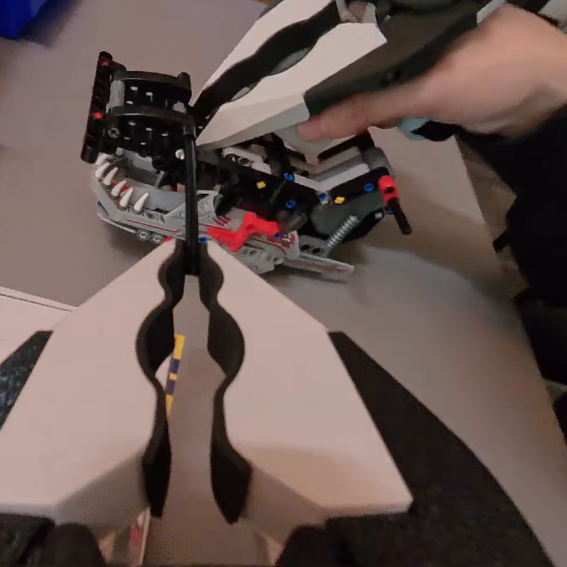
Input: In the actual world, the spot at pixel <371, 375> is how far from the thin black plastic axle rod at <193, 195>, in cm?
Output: 11.1
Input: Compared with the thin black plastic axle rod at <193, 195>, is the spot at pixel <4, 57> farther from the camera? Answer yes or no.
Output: Yes.
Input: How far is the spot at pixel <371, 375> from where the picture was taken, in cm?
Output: 9.1
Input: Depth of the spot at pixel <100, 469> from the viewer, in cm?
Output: 6.3
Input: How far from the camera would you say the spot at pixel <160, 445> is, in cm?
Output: 7.0
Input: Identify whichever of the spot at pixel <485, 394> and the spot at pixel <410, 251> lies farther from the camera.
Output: spot at pixel <410, 251>
